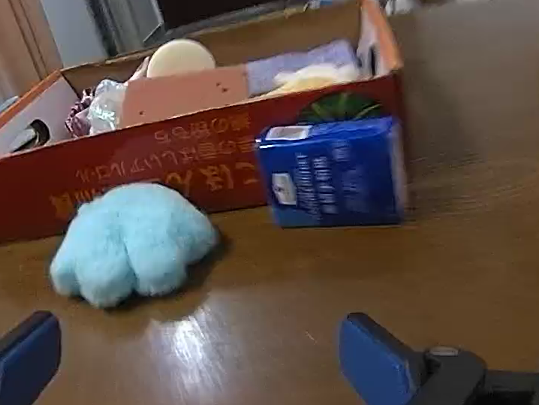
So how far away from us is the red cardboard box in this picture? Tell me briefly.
I'd say 38.5 cm.
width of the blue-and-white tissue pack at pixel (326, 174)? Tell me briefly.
7.7 cm or so.
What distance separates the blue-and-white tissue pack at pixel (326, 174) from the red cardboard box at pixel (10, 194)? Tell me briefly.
Just about 22.5 cm.
